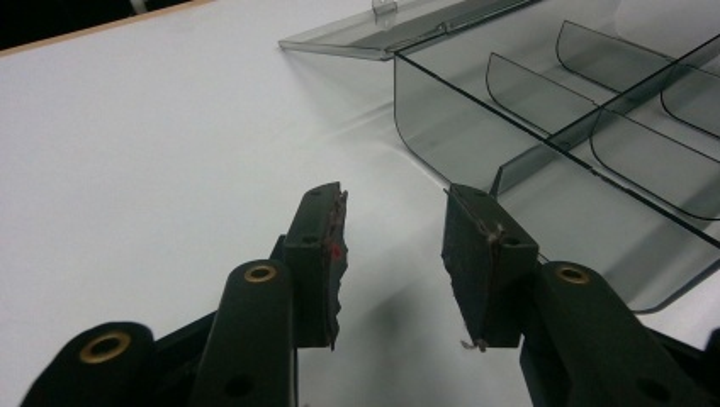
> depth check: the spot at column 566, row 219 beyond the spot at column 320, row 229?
yes
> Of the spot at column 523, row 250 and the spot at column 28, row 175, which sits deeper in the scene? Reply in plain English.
The spot at column 28, row 175 is the farther one.
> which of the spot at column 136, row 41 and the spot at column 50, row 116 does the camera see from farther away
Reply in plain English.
The spot at column 136, row 41 is more distant.
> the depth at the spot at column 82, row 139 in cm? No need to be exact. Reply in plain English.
I'd say 20 cm.
